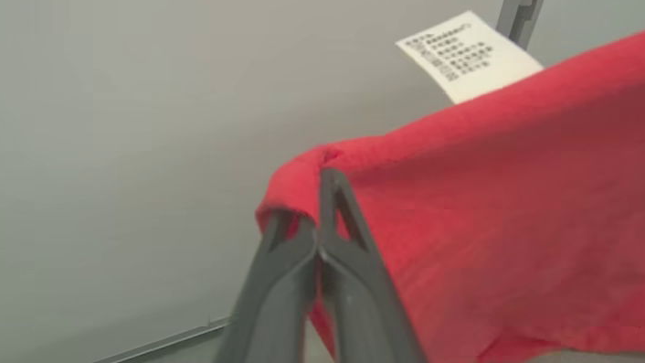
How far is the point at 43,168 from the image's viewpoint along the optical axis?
387mm

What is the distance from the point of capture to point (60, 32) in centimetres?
31.7

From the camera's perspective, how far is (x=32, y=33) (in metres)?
0.313

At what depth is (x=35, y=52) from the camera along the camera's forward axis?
1.053 ft

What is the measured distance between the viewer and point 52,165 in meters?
0.388

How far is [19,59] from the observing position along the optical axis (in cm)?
32.1

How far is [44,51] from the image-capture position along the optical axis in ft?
1.057

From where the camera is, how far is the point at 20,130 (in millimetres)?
357

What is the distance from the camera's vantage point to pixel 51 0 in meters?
0.302
